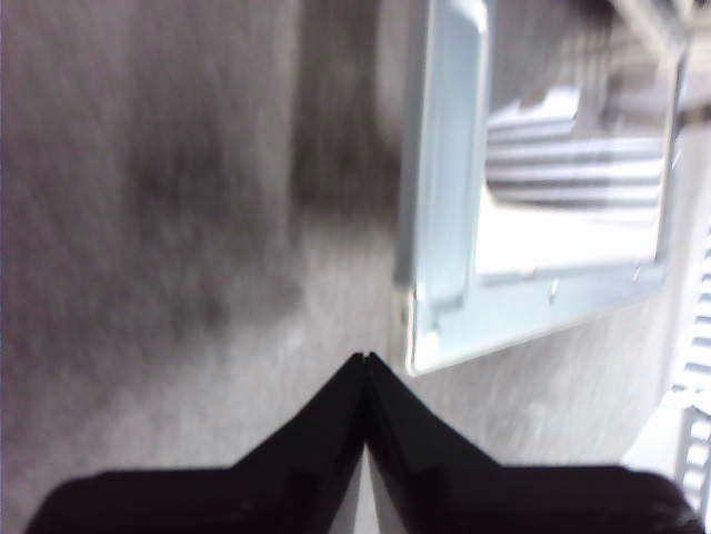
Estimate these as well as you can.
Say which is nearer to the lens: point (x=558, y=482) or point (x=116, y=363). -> point (x=558, y=482)
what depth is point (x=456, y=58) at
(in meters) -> 0.118 meters
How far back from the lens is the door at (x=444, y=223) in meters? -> 0.121 meters
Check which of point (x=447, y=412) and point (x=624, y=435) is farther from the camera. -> point (x=624, y=435)
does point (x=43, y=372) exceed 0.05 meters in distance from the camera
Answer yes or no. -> yes
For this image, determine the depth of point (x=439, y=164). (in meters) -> 0.117 meters
